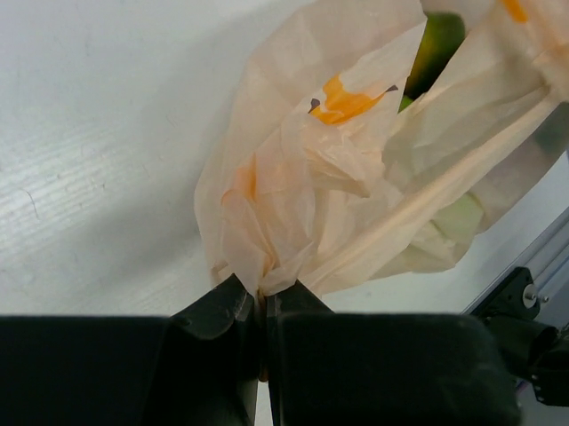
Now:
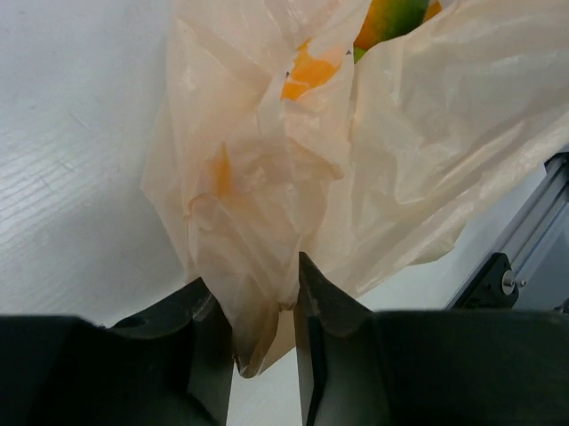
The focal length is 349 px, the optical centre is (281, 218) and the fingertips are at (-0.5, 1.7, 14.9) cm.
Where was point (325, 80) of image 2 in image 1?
[363, 110]
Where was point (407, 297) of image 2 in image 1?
[427, 299]
